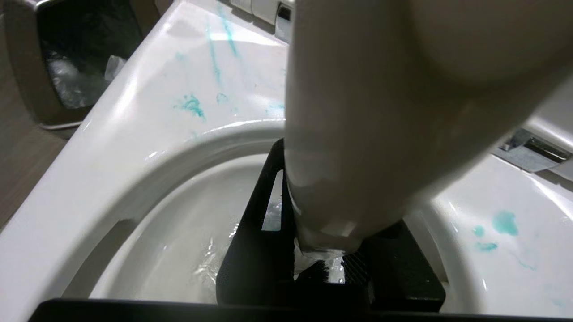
Is the spot at <114, 291> further back in the scene than the spot at <557, 264>?
A. No B. Yes
B. Yes
What's the spatial distance between the spot at <412, 280> and the spot at <224, 51>?
A. 51.8 cm B. 32.6 cm C. 20.4 cm D. 12.8 cm
C. 20.4 cm
Distance of the spot at <190, 198> from the lens?
A. 26.7 cm B. 50.3 cm
A. 26.7 cm
